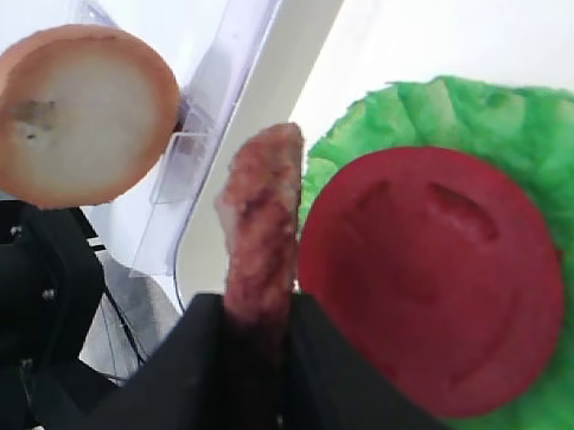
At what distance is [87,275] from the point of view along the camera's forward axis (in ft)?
1.344

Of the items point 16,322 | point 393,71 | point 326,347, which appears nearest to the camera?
point 326,347

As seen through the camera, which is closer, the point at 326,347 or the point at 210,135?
the point at 326,347

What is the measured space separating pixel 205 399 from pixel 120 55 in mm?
205

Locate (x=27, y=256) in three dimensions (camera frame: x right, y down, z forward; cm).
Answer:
(-19.1, 3.1, 42.0)

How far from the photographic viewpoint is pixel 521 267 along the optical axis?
0.153m

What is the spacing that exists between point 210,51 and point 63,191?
0.331 ft

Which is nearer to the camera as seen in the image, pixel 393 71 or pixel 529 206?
pixel 529 206

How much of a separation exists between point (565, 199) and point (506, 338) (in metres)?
0.039

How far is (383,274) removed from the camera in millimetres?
181

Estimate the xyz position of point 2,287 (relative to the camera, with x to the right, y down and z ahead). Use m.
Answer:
(-0.199, 0.051, 0.397)

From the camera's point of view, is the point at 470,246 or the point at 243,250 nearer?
the point at 243,250

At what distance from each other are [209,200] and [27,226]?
24.2cm

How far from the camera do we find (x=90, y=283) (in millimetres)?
411

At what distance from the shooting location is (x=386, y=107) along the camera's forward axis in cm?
18.6

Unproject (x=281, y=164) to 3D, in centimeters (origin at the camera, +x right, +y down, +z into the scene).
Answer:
(-0.1, -1.0, 11.9)

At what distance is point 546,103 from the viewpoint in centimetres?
15.4

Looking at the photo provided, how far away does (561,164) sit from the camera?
15.3 centimetres

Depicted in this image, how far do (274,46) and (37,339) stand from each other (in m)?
0.313

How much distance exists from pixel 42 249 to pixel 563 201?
1.216 feet

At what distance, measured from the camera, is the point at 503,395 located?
15.7 centimetres

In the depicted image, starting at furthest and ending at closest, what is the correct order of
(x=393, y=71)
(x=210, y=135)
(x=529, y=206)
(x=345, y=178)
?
1. (x=210, y=135)
2. (x=393, y=71)
3. (x=345, y=178)
4. (x=529, y=206)

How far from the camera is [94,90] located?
25.7 cm
